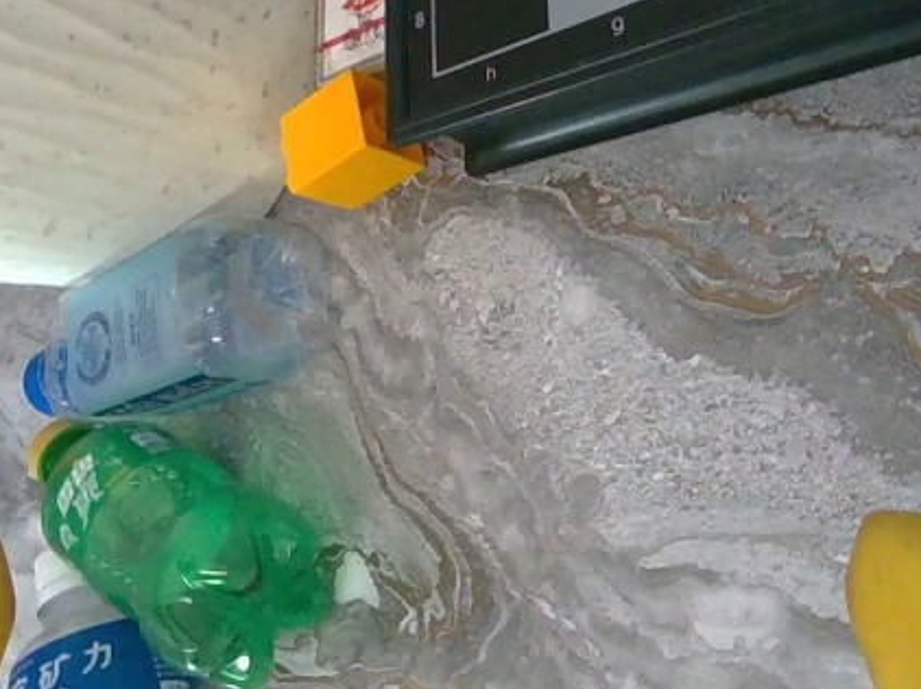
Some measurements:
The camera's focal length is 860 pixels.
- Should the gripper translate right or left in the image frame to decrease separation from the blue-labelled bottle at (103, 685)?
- left
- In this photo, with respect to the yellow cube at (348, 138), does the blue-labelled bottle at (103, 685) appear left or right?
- left
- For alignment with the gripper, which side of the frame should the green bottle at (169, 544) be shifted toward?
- right
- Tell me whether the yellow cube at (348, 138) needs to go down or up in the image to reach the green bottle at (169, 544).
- down
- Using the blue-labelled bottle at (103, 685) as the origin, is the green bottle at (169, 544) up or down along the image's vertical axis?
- up
